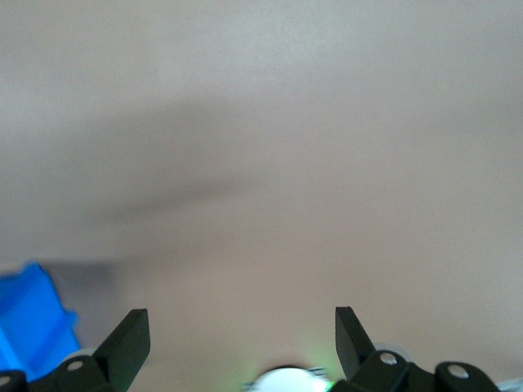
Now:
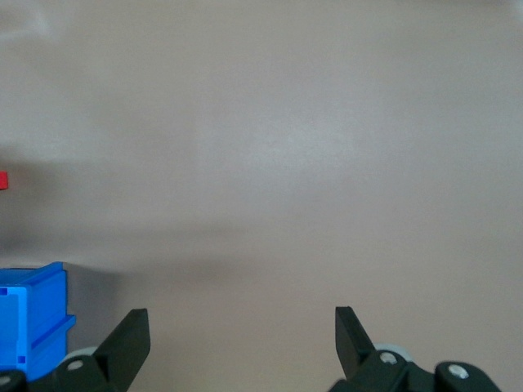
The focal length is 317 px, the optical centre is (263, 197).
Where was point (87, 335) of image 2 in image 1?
[96, 327]
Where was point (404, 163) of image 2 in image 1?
[442, 74]
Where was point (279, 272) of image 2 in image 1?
[295, 231]
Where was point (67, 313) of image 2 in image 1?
[65, 311]
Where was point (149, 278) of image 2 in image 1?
[145, 261]
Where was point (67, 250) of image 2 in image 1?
[39, 249]
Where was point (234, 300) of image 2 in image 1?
[248, 268]
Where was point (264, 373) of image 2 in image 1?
[291, 329]
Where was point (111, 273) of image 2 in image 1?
[101, 265]
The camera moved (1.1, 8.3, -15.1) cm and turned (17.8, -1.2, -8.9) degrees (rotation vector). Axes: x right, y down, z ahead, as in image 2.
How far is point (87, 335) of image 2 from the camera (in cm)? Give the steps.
Match in image 1: (96, 327)
Lens distortion: small
Corrected for the turn = (96, 327) rotated by (-17.8, 1.2, 8.9) degrees = (44, 425)
Parallax in y = 425 - 335 = 90 px
Pixels from centre = 425 - 197 = 228 px
Depth = (focal length * move down - pixels from centre * move ahead) / parallax = (317 * 8.3 - 228 * (-15.1)) / 90 = (2631.1 - (-3442.8)) / 90 = 6073.9 / 90 = 67.5 cm
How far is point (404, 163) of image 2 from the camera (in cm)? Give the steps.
Match in image 1: (442, 74)
Lens distortion: small
Corrected for the turn = (442, 74) rotated by (-17.8, 1.2, 8.9) degrees = (450, 205)
Parallax in x = 450 - 404 = 46 px
Pixels from centre = 450 - 263 = 187 px
Depth = (focal length * move right - pixels from centre * move ahead) / parallax = (317 * 1.1 - 187 * (-15.1)) / 46 = (348.7 - (-2823.7)) / 46 = 3172.4 / 46 = 69.0 cm
